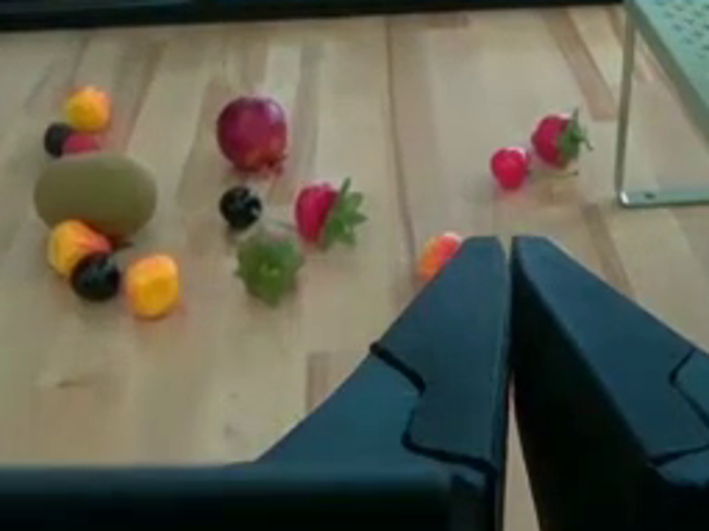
Operator: how long is the kiwi at 95,187
Options: 0.10 m | 0.14 m | 0.07 m | 0.20 m
Robot: 0.07 m
Operator: How far apart are the kiwi at 95,187 and the red strawberry at 560,137 in real space, point to point?
Options: 0.14 m | 0.29 m
Robot: 0.29 m
Operator: Judging by the image, how wide do you think the red fruit at 251,123 is?
Options: 0.10 m | 0.04 m | 0.02 m
Robot: 0.04 m
Operator: What's the distance from my viewpoint to the kiwi at 95,187?
Options: 0.34 m | 0.23 m | 0.51 m | 0.77 m
Robot: 0.51 m
Operator: The kiwi at 95,187 — how wide is it in reality?
Options: 0.08 m | 0.04 m
Robot: 0.04 m
